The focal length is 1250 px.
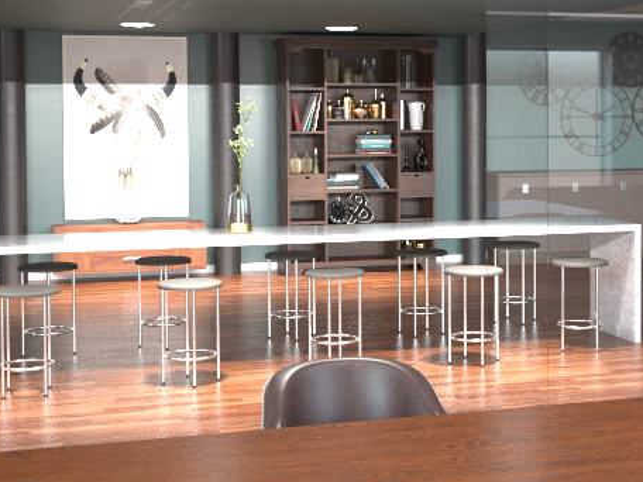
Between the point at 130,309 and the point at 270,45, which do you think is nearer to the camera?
the point at 130,309

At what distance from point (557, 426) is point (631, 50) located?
9.98ft

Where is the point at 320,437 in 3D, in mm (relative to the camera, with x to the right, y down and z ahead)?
(1, 393, 2556)

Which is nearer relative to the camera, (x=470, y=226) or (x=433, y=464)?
(x=433, y=464)

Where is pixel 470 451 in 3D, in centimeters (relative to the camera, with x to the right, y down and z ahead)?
(29, 40, 242)

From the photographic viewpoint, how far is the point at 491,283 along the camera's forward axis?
522 cm

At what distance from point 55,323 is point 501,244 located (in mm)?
4031

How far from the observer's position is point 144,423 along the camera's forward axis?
5.65 m

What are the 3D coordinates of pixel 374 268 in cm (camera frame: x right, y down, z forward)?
(47, 24, 1096)

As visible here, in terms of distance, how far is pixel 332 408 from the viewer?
119 inches

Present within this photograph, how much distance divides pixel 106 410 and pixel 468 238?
5773 mm

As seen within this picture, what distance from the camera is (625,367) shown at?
539 centimetres

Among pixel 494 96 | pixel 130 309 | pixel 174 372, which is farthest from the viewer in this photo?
pixel 130 309

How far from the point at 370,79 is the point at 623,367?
572cm

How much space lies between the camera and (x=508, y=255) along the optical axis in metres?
5.23

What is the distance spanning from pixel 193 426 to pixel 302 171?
209 inches

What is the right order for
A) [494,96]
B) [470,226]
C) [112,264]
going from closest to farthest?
[494,96] → [470,226] → [112,264]

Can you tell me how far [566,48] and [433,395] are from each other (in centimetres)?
262

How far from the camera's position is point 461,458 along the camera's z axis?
7.79ft

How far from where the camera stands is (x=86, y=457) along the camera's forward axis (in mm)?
2463

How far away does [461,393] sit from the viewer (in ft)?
19.9

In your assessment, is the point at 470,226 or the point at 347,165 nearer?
the point at 470,226

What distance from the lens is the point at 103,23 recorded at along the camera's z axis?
9444 millimetres
